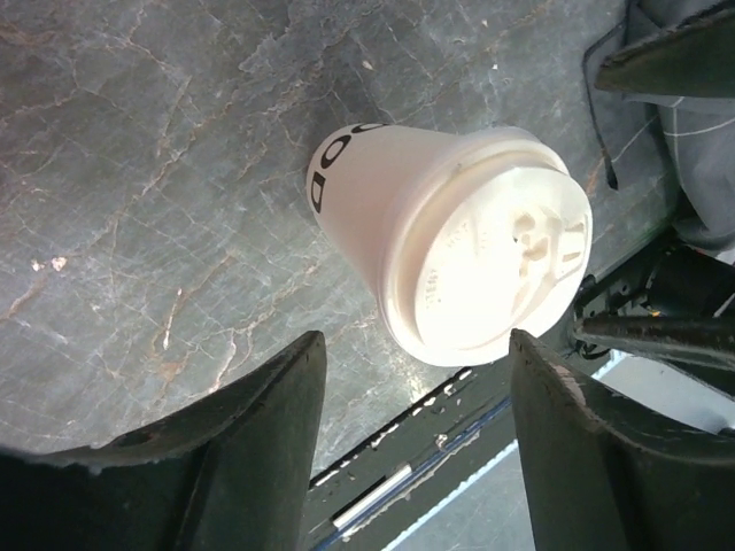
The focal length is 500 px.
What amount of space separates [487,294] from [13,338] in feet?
0.66

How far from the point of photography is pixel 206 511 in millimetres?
67

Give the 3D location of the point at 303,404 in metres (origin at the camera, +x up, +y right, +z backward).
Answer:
(-0.030, -0.014, -0.117)

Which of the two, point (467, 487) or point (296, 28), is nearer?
point (296, 28)

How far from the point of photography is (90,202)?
217mm

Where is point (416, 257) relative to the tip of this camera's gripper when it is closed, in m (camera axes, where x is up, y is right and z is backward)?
(0.025, 0.001, -0.004)

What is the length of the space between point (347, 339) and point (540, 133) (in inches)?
7.03

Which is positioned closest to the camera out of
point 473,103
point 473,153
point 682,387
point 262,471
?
point 262,471

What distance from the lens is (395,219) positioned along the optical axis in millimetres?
155

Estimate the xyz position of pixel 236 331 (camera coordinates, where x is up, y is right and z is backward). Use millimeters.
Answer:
(-30, -68, -271)

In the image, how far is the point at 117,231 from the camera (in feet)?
0.74

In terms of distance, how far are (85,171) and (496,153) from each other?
0.538ft

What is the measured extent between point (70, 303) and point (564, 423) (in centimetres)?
22.0

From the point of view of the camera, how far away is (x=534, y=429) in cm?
10.7

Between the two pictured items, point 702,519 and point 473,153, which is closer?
point 702,519

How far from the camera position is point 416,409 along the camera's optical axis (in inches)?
14.36

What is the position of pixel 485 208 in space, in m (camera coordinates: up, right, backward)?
(0.021, 0.037, -0.153)

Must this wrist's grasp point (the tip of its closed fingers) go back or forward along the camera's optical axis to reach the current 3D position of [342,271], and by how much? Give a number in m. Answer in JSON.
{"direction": "forward", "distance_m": 0.137}

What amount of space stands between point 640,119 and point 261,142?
265mm

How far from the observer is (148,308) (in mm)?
246

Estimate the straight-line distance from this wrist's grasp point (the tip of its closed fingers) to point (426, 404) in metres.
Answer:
0.23

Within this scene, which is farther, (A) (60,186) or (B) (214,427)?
(A) (60,186)

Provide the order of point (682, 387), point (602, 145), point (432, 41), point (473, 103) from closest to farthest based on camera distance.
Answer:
point (432, 41), point (473, 103), point (602, 145), point (682, 387)

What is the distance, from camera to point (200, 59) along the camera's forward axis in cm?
21.2

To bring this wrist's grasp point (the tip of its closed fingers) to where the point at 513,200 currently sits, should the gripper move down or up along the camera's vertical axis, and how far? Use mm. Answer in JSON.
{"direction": "up", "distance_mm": 43}

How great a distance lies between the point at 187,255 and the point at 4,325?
76 mm

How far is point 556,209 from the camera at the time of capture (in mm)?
167
